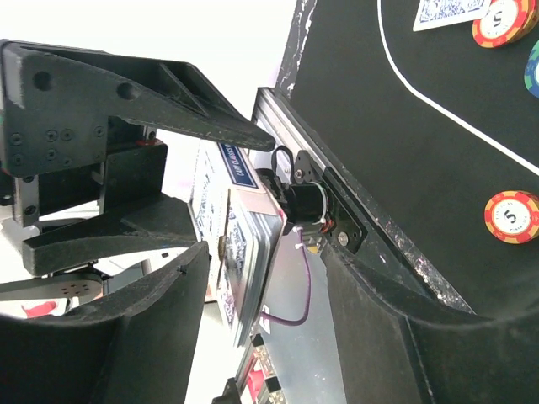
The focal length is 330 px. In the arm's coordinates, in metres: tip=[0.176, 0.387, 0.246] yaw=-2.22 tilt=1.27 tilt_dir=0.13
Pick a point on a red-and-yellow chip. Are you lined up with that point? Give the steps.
Red-and-yellow chip: pixel (511, 210)
Spot straight below the gripper: (266, 249)
Gap right in the image ≈ -0.018 m, ignoring height (the point only appears right of the landing spot because of the viewpoint)
Gap up in the image ≈ 0.005 m
Image right, in the arm's axes = (cos(yaw), sin(yaw)) = (cos(-2.22), sin(-2.22)) = (-0.605, -0.797)
Image up, in the arm's axes = (-sin(yaw), cos(yaw)) = (0.797, -0.605)
Move = gap right × image right + gap up × image up = -0.018 × (-0.605, -0.797) + 0.005 × (0.797, -0.605) = (0.015, 0.011) m
New position = tip + move = (0.176, 0.387) + (0.015, 0.011) = (0.191, 0.398) m
Length of the move = √(0.015² + 0.011²) = 0.019 m
Lined up (within 0.02 m)? 0.019 < 0.02, so yes
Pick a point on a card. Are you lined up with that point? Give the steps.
Card: pixel (434, 13)
Spot straight below the gripper: (266, 249)
Gap right in the image ≈ -0.101 m, ignoring height (the point only appears right of the landing spot because of the viewpoint)
Gap up in the image ≈ 0.181 m
Image right, in the arm's axes = (cos(yaw), sin(yaw)) = (cos(-2.22), sin(-2.22)) = (-0.605, -0.797)
Image up, in the arm's axes = (-sin(yaw), cos(yaw)) = (0.797, -0.605)
Move = gap right × image right + gap up × image up = -0.101 × (-0.605, -0.797) + 0.181 × (0.797, -0.605) = (0.205, -0.029) m
New position = tip + move = (0.176, 0.387) + (0.205, -0.029) = (0.381, 0.358) m
Length of the move = √(0.205² + (-0.029)²) = 0.207 m
Lined up (within 0.02 m)? 0.207 ≥ 0.02, so no
